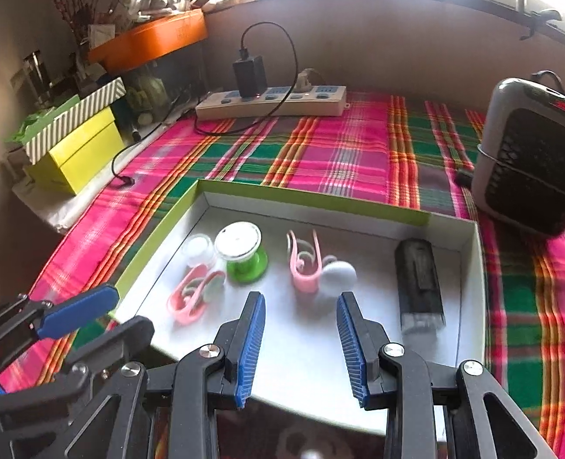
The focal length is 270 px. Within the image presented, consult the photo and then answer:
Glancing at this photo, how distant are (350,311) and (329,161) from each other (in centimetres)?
21.4

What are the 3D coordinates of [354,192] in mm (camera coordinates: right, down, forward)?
(67, -35, 242)

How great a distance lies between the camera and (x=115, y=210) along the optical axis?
29.5 cm

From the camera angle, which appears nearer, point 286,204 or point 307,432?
point 307,432

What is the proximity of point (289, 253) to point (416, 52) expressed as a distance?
1.416 ft

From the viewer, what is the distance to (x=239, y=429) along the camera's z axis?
0.127 m

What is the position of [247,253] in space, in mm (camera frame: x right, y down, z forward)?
(-23, 16, 176)

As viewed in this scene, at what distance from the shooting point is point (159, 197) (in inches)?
11.54

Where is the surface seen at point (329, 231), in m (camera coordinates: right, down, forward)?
(0.038, 0.001, 0.216)

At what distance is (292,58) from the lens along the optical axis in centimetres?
45.7

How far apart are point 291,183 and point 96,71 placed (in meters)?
0.544

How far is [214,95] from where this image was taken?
453 millimetres

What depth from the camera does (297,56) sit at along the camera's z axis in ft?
1.481

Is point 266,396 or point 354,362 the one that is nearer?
point 354,362

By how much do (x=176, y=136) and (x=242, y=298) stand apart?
34.1cm

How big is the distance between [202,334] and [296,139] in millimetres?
256

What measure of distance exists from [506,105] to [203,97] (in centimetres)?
56.4

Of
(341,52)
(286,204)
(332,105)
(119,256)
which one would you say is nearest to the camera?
(286,204)

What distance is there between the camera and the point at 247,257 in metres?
0.176

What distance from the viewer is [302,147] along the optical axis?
1.016 ft

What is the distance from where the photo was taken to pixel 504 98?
131 mm

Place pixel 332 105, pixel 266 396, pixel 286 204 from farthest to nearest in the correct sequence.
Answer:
pixel 332 105
pixel 286 204
pixel 266 396

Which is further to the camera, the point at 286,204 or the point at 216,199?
the point at 216,199
